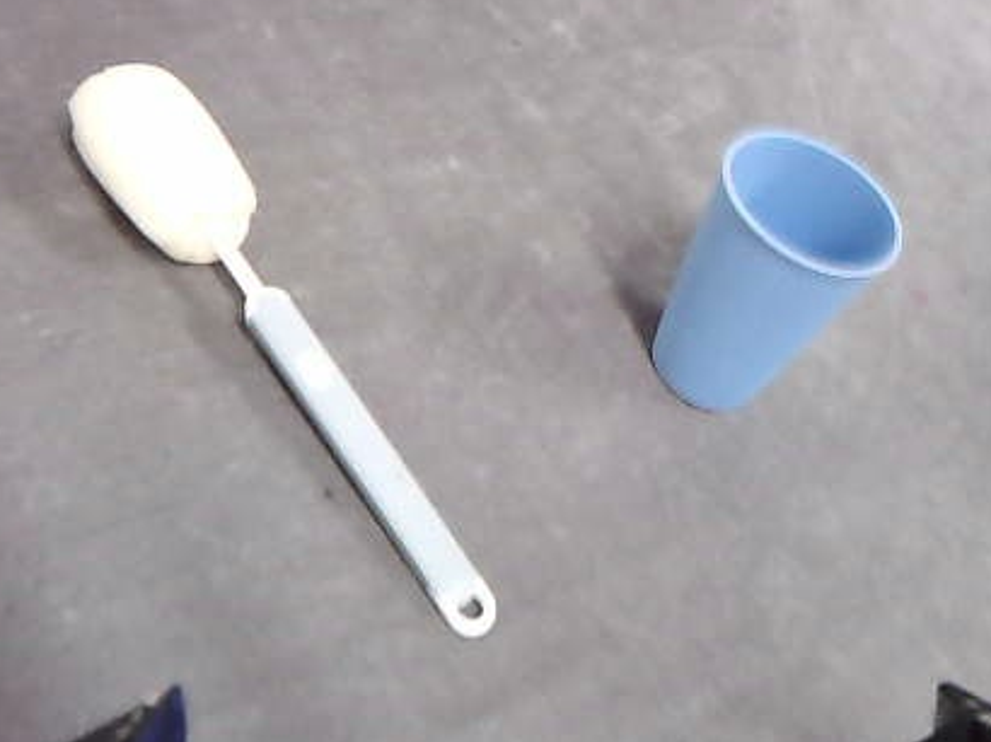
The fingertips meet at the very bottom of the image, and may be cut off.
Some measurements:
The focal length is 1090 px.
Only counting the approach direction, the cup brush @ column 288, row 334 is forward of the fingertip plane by 13 inches.
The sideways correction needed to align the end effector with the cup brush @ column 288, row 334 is 4 inches to the left.
